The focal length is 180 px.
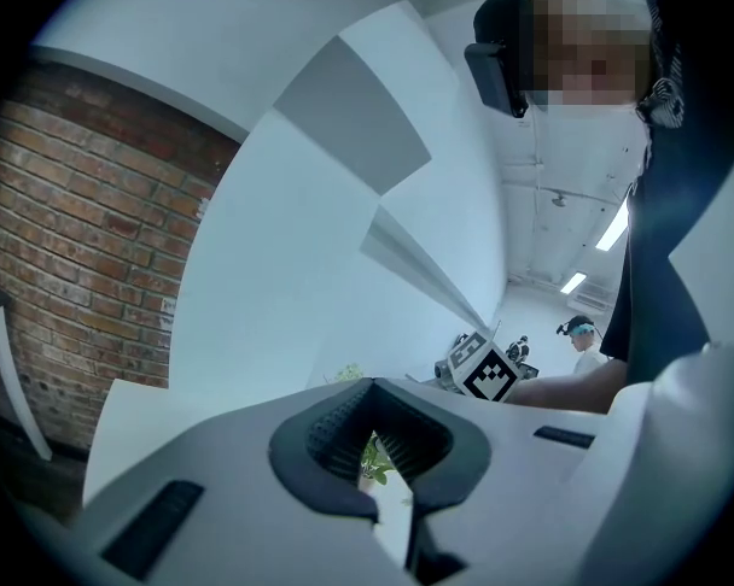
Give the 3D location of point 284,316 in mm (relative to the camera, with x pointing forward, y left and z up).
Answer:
(459, 218, -62)

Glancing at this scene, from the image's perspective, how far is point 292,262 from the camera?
432mm

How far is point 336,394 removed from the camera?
89mm

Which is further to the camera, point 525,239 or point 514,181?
point 525,239

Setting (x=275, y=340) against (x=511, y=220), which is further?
(x=511, y=220)

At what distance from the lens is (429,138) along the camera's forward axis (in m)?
0.668

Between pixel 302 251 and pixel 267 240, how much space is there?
3.56 inches

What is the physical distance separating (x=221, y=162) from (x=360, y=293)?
73.3 centimetres

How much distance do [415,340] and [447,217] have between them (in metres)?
0.972

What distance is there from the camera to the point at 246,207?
12.85 inches

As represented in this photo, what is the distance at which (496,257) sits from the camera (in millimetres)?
2271

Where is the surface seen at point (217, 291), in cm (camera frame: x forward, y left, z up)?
(33.6, 32.3, 0.4)

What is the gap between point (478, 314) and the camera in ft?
7.531

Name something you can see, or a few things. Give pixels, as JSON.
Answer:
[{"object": "brick wall", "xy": [70, 223]}]

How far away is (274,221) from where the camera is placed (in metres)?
0.373

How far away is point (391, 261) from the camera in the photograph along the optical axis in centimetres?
96.8

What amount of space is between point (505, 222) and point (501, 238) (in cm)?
29.6
